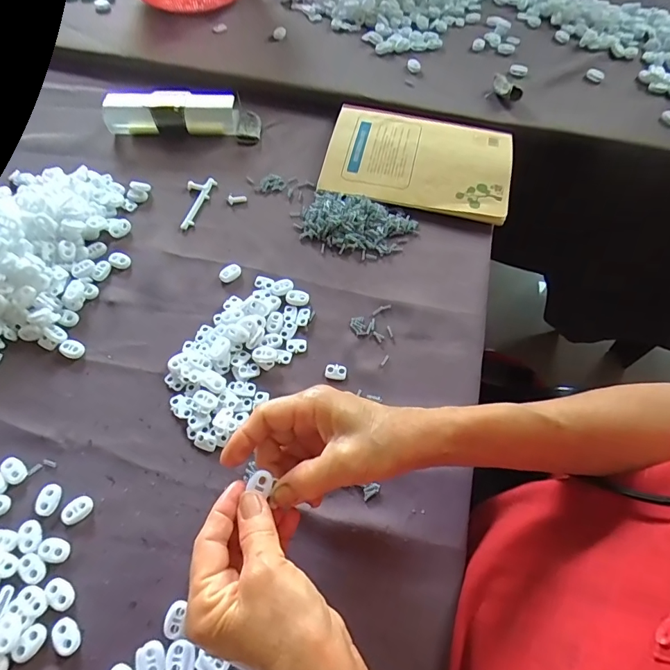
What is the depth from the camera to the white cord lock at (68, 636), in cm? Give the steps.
Edge pixels: (66, 616), (66, 657)
True span parallel to the image plane: about 2.7 cm
Apparent span = 657 - 616 = 41 px
Focal length: about 440 px
Depth = focal length * true span / apparent span = 440 * 2.7 / 41 = 29.0 cm
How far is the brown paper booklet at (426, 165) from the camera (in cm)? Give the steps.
Edge pixels: (327, 145), (510, 182)
True span parallel to the image plane: about 21.3 cm
Apparent span = sqrt((510 - 327)^2 + (182 - 145)^2) = 187 px
Depth = focal length * true span / apparent span = 440 * 21.3 / 187 = 50.1 cm
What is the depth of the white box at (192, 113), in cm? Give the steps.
Edge pixels: (102, 110), (261, 120)
True span parallel to the image plane: about 19.1 cm
Apparent span = sqrt((261 - 102)^2 + (120 - 110)^2) = 159 px
Depth = focal length * true span / apparent span = 440 * 19.1 / 159 = 52.9 cm
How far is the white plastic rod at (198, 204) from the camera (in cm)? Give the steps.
Edge pixels: (212, 177), (181, 230)
True span parallel to the image plane: about 6.7 cm
Apparent span = sqrt((212 - 181)^2 + (230 - 177)^2) = 61 px
Depth = focal length * true span / apparent span = 440 * 6.7 / 61 = 48.3 cm
